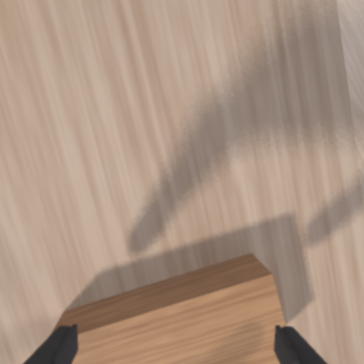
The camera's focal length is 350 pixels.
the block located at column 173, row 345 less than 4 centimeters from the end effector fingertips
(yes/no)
Yes.
